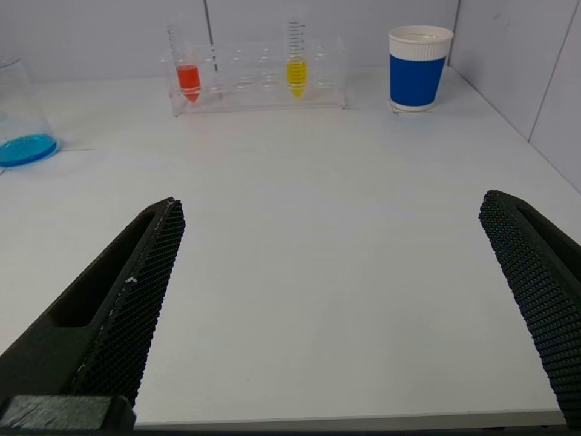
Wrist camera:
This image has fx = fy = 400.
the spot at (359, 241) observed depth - 322 millimeters.
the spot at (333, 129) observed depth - 487 millimeters.
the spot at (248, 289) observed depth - 288 millimeters.
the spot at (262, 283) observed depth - 292 millimeters.
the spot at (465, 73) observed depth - 600 millimeters.
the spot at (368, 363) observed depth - 235 millimeters.
